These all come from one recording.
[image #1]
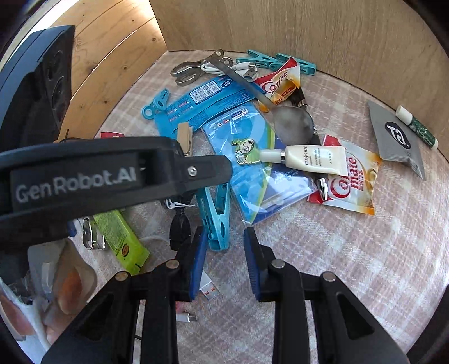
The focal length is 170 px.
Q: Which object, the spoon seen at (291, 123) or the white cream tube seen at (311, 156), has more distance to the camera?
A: The spoon
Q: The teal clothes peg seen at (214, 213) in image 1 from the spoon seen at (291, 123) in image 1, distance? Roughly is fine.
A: Around 99 mm
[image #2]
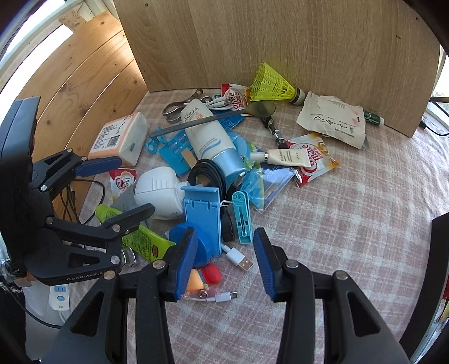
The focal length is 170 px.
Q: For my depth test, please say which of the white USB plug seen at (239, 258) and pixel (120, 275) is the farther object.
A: The white USB plug seen at (239, 258)
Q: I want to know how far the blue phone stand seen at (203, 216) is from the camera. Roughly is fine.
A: Around 159 mm
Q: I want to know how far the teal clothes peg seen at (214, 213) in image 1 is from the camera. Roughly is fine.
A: Around 116 mm
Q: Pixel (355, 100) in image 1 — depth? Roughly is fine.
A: Around 126 mm
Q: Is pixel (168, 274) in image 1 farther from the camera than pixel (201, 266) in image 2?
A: No
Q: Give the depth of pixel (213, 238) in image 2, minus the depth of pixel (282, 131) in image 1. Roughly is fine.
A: 23 mm
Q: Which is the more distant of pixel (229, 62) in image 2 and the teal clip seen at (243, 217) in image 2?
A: Pixel (229, 62) in image 2
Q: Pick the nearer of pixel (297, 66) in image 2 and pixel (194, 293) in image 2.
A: Pixel (194, 293) in image 2
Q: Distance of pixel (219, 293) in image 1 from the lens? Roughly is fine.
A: Around 119 mm
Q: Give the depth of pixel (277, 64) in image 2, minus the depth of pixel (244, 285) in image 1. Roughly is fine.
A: 78 mm
